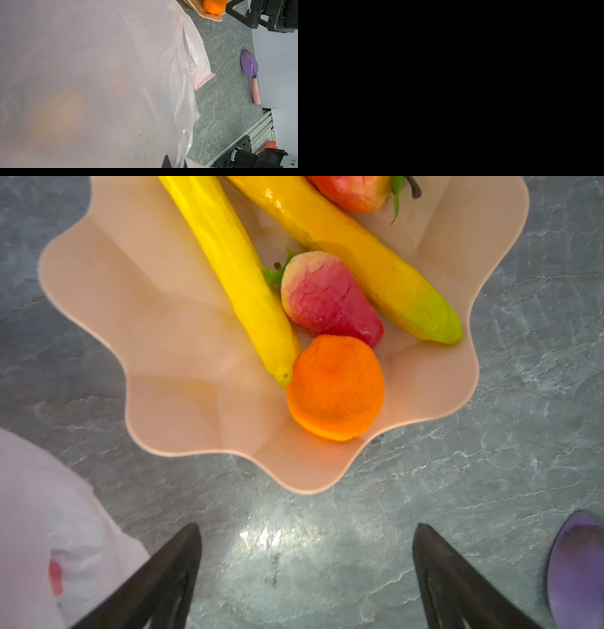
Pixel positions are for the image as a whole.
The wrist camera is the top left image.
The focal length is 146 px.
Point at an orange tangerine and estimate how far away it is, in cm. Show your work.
Position in the image: (214, 2)
Endpoints: (204, 8), (226, 0)
Size in pixels = √((226 - 204)² + (8 - 0)²) = 23 px
Actual size ≈ 5.6 cm
Depth = focal length · actual size / size in pixels = 146 · 5.6 / 23 = 35.5 cm
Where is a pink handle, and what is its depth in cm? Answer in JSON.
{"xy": [256, 92], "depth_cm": 57.3}
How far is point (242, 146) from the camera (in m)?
0.493
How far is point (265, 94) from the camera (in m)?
0.657
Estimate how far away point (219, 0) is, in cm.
34.6
